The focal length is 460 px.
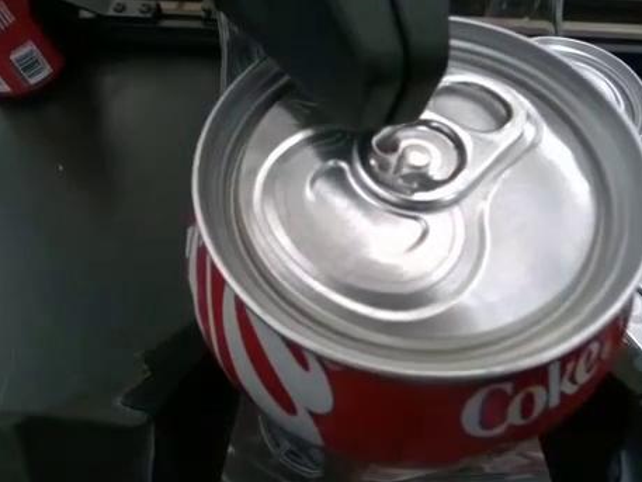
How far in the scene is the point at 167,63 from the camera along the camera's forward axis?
1.104 ft

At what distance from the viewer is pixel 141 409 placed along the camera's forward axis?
6.0 centimetres

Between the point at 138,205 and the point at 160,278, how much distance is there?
0.054 m

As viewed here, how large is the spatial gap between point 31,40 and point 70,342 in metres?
0.199

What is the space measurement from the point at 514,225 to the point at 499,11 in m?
0.327

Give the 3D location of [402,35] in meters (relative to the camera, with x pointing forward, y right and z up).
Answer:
(0.062, 0.011, 0.028)

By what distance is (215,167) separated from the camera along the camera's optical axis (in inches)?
2.72

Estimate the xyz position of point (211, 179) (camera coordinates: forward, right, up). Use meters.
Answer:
(0.068, -0.016, 0.009)

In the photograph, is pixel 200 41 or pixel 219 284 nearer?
pixel 219 284

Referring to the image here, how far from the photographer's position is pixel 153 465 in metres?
0.063

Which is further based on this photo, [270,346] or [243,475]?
[243,475]

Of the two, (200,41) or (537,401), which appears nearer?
(537,401)

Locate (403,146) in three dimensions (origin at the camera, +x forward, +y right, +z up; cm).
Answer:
(7.1, 1.3, 1.5)

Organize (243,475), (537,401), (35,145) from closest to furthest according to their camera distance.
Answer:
(537,401) < (243,475) < (35,145)

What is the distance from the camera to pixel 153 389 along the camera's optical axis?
0.213 ft

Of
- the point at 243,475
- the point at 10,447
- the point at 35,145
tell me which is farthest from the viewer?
the point at 35,145

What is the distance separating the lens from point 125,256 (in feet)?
0.868

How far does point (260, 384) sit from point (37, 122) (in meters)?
0.326

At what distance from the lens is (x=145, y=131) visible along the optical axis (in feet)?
1.008

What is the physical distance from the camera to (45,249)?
26.9 centimetres

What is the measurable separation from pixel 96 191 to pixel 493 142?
0.273 meters

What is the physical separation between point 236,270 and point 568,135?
0.057 m

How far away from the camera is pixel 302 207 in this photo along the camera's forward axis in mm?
67
